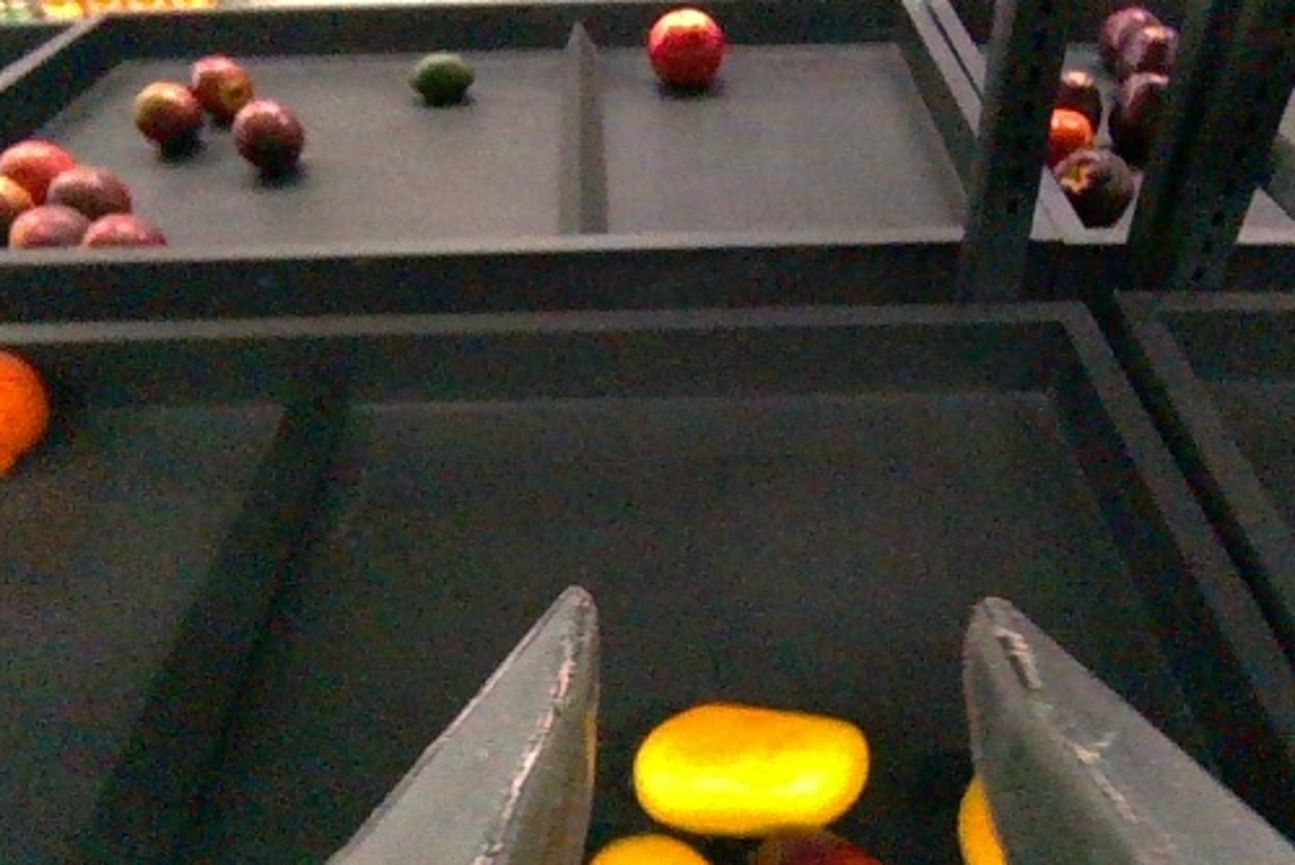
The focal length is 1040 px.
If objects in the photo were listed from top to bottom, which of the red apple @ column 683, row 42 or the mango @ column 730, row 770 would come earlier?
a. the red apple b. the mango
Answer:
a
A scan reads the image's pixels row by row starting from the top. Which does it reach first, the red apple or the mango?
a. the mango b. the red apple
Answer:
b
